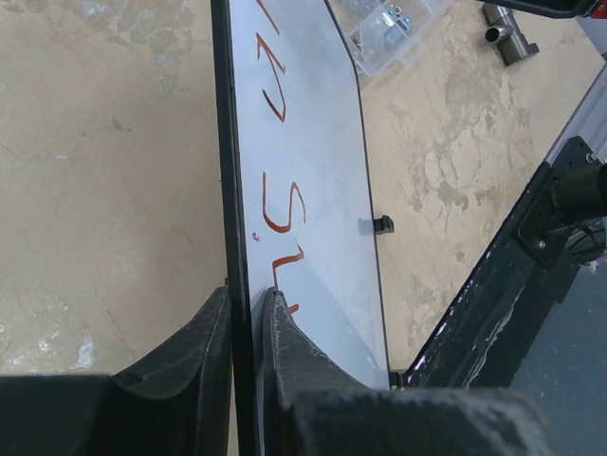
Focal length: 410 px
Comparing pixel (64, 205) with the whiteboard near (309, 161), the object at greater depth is pixel (64, 205).
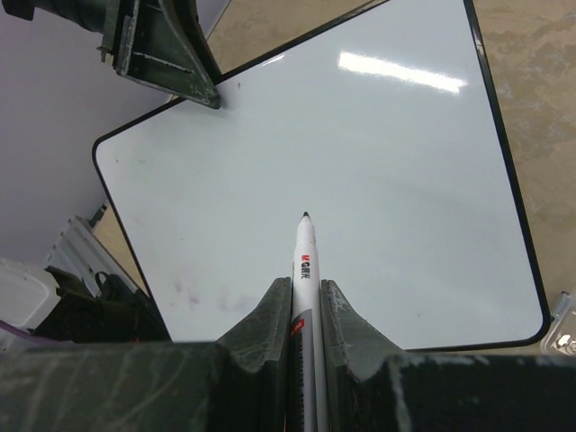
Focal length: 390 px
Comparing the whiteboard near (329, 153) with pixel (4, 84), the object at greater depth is pixel (4, 84).
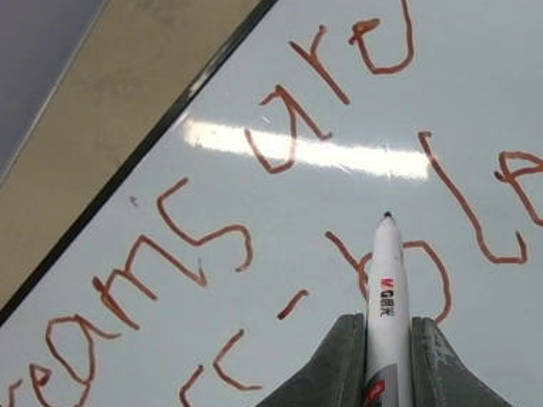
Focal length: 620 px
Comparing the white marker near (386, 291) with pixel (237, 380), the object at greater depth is pixel (237, 380).
